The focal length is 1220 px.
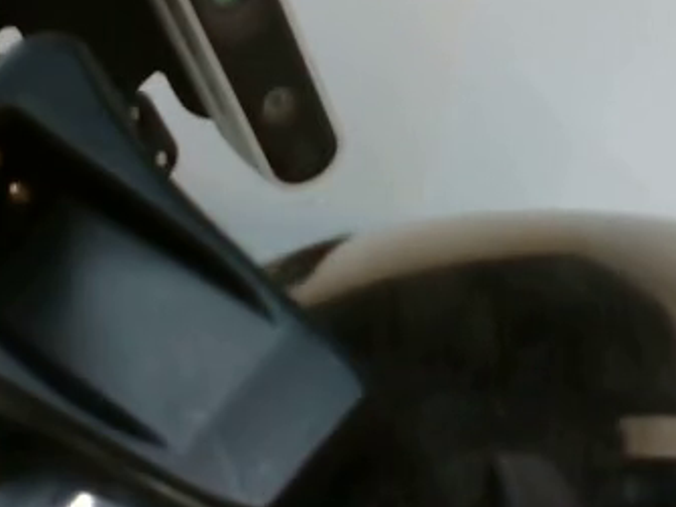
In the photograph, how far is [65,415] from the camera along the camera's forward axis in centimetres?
13.7

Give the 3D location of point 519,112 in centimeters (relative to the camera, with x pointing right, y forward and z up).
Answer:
(13.9, 95.1, 10.9)

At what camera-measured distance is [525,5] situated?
0.91m

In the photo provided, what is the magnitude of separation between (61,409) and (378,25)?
0.82m

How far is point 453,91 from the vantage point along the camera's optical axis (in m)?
0.95

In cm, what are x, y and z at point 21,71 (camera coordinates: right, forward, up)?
(-4.1, 15.7, 2.4)

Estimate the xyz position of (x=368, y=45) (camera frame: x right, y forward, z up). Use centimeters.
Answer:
(2.3, 93.9, 16.0)

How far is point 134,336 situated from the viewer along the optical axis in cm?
14.4

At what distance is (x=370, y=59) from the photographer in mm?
944

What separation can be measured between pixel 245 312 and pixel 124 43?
109mm

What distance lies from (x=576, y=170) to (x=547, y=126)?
0.131ft

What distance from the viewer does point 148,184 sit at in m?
0.15

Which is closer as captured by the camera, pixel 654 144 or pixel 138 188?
pixel 138 188

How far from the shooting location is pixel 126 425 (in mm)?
139

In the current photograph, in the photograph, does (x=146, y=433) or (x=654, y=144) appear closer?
(x=146, y=433)

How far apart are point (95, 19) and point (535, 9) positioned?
2.330 ft

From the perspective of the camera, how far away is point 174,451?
13.8 centimetres

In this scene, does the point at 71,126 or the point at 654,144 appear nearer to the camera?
the point at 71,126

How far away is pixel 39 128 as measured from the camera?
0.15 meters

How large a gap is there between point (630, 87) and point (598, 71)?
2.7cm

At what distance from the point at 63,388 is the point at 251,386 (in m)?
0.02
